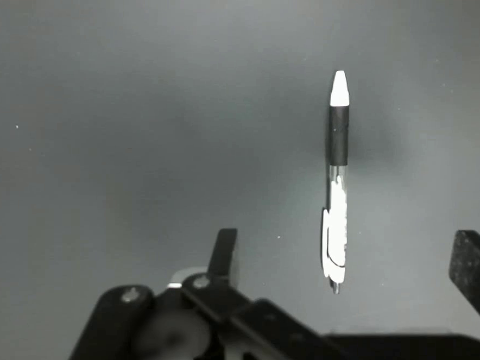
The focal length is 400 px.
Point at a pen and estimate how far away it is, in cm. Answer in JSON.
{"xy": [334, 213], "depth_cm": 25.0}
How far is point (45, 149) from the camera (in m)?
0.246
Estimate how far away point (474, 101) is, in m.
0.235
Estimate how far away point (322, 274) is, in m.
0.265
